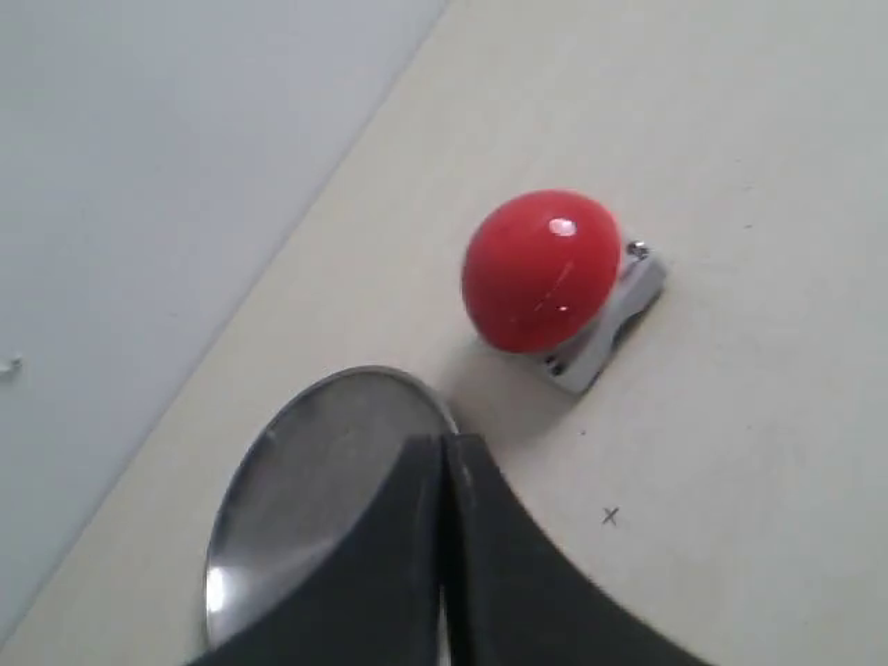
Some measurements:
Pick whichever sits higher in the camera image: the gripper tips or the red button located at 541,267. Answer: the red button located at 541,267
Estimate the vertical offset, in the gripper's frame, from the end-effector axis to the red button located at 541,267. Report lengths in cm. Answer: 2.5 cm down
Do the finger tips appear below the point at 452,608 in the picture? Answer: no
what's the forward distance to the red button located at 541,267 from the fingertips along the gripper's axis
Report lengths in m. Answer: about 0.205 m
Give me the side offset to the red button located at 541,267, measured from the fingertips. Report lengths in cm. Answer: 4.6 cm right
